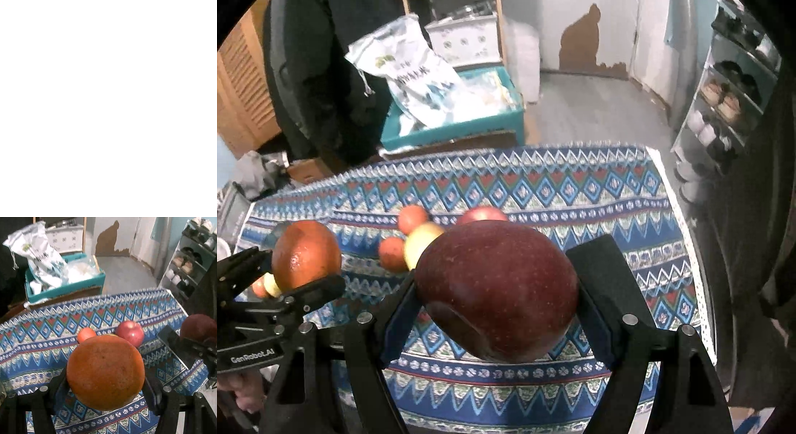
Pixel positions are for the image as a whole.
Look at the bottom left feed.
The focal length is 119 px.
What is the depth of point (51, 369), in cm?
24.1
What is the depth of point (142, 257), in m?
1.449
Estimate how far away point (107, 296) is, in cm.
36.7
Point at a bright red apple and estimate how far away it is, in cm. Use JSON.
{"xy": [130, 332], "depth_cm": 26.6}
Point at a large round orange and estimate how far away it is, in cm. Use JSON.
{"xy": [105, 372], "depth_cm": 7.6}
